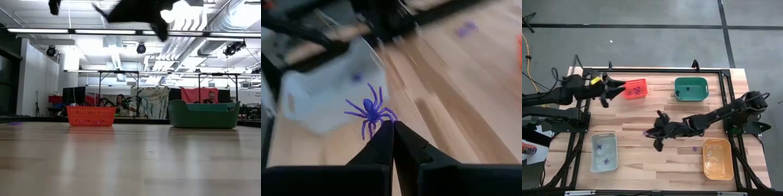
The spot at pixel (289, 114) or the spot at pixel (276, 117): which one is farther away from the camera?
the spot at pixel (276, 117)
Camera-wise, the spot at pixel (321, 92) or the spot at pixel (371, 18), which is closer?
the spot at pixel (321, 92)
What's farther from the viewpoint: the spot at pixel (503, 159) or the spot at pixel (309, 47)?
the spot at pixel (309, 47)
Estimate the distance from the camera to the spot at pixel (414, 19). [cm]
about 48.4 centimeters
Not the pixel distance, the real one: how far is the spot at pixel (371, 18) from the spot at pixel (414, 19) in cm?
about 13.8 centimeters
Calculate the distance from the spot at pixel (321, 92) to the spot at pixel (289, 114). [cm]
about 13.3 centimeters
